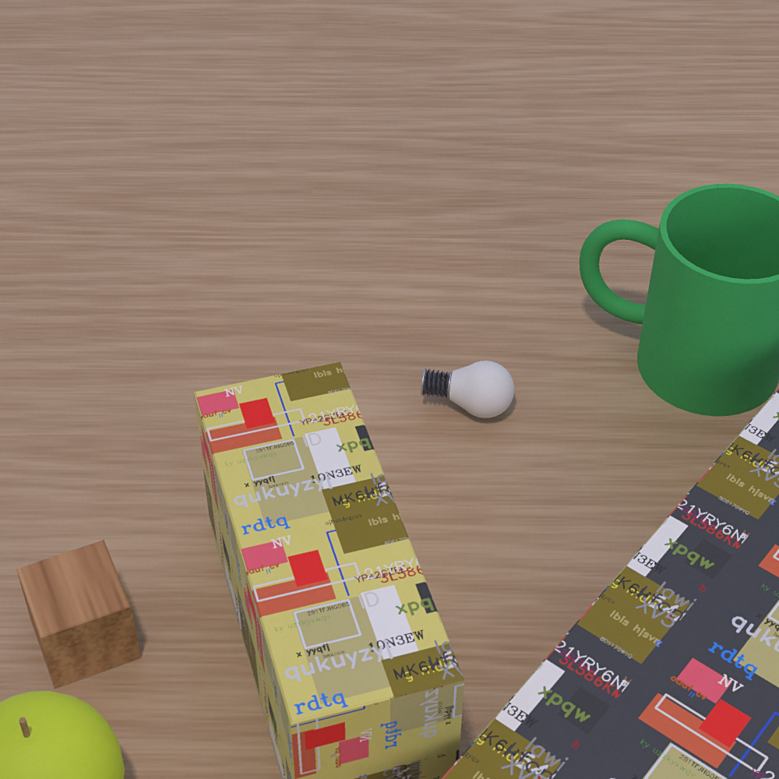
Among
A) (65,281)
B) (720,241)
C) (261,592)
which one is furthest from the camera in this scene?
(65,281)

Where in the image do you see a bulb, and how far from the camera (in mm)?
[473, 387], 735 mm

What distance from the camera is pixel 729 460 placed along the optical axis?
2.181 feet

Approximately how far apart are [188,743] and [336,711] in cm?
11.4

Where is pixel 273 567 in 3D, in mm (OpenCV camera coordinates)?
(-43, 67, 580)

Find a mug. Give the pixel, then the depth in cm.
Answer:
(699, 311), 71.0 cm

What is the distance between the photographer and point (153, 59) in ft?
3.152

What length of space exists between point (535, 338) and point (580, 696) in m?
0.252

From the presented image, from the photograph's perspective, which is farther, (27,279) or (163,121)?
(163,121)

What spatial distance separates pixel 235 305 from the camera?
0.807 m

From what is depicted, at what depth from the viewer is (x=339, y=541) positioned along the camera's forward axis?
58.9 cm

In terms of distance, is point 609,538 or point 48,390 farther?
point 48,390

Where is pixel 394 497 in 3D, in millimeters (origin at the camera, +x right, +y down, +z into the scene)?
(2, 50, 718)

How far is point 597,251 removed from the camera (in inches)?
29.56

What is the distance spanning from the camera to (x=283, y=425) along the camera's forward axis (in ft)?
2.067

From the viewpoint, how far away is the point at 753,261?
2.505ft

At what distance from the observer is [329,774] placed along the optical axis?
566 mm

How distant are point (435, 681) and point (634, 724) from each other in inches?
3.27

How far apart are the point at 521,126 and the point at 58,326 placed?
11.90 inches
